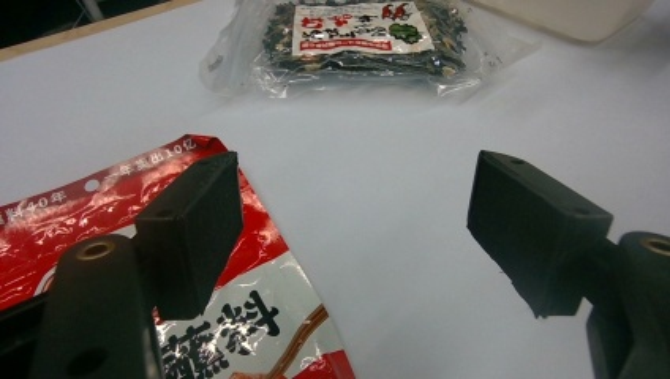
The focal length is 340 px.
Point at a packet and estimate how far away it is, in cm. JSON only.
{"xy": [296, 45], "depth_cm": 29.5}
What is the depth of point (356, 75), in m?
0.28
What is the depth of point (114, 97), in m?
0.28
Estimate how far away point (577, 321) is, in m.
0.17
